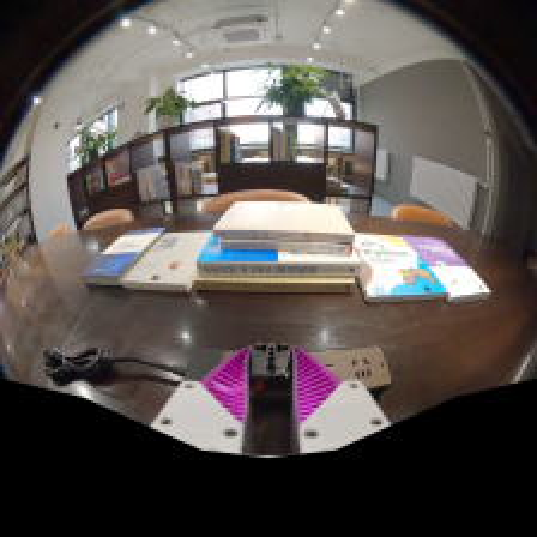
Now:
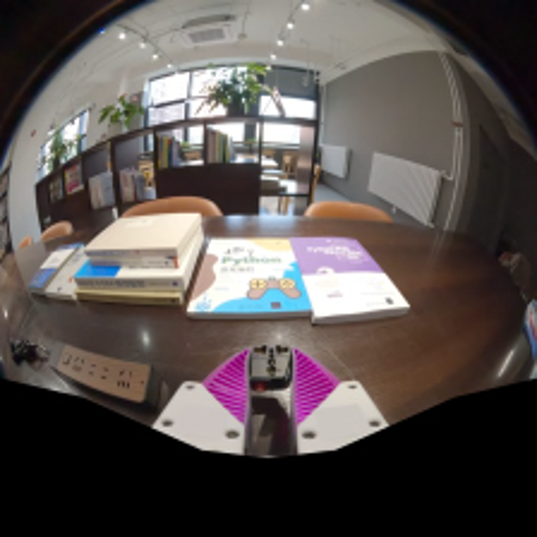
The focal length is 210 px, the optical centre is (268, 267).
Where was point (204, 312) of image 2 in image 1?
[383, 296]
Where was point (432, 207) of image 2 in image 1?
[470, 212]
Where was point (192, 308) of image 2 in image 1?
[370, 292]
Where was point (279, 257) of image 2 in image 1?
[406, 251]
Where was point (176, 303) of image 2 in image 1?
[349, 289]
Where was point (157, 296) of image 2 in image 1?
[331, 282]
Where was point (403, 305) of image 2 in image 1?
[487, 291]
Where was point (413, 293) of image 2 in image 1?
[487, 284]
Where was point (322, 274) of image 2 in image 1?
[439, 266]
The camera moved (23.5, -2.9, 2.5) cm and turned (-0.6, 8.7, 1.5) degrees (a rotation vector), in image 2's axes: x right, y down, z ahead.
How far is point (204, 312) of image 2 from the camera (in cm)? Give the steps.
In image 1: (383, 296)
Lens distortion: too large to triangulate
Depth by eye ≈ 30.4 cm
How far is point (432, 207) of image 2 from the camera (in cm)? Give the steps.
In image 1: (470, 212)
Lens distortion: too large to triangulate
Depth by eye ≈ 181.5 cm
